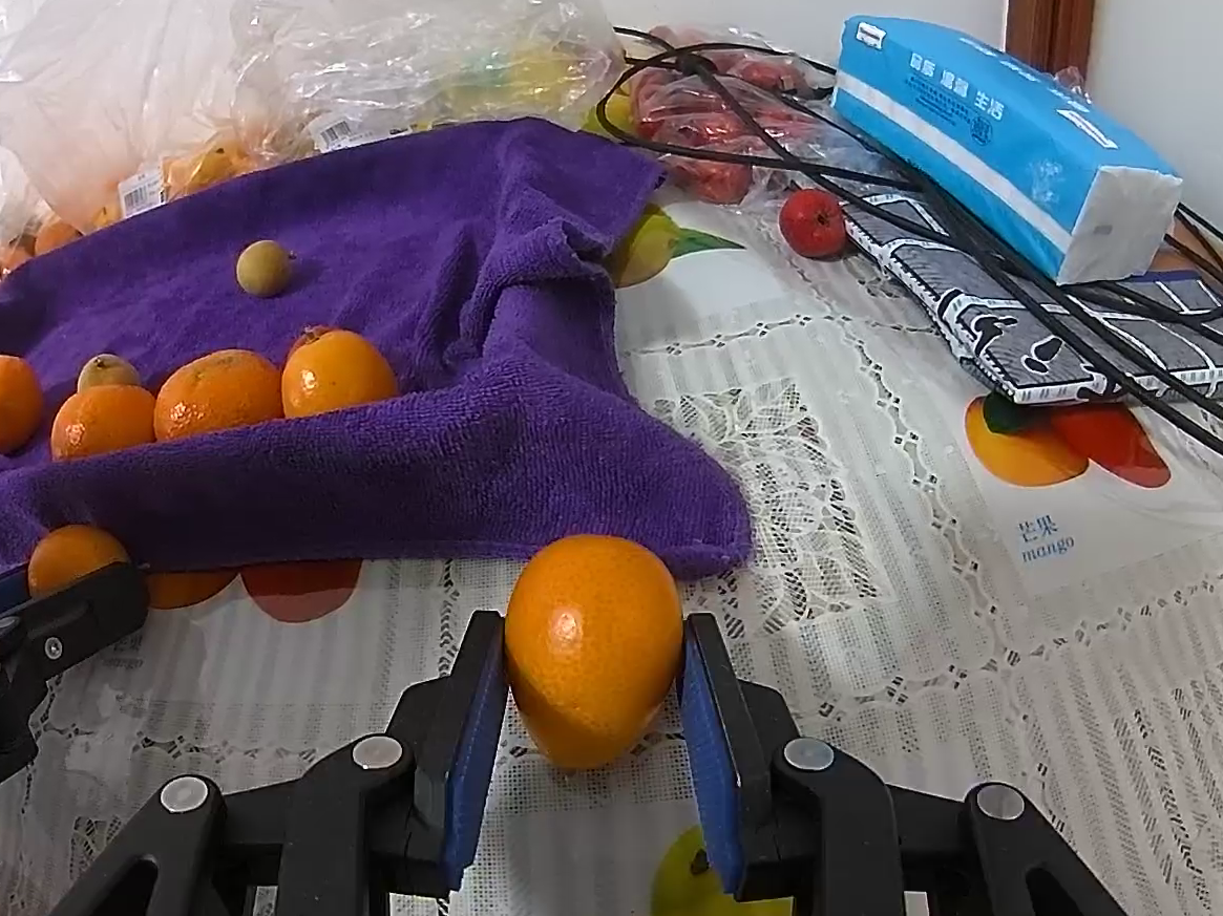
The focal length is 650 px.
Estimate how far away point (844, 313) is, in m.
0.201
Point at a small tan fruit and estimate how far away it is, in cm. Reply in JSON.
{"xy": [262, 267], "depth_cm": 23.2}
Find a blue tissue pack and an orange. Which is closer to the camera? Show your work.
Blue tissue pack: pixel (1061, 182), depth ≈ 16.5 cm
Orange: pixel (594, 626), depth ≈ 10.2 cm
Compare the depths: 10.2 < 16.5
Closer to the camera: orange
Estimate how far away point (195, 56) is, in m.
0.259
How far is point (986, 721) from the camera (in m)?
0.110
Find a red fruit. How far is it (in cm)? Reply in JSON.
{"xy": [810, 219], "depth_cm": 22.4}
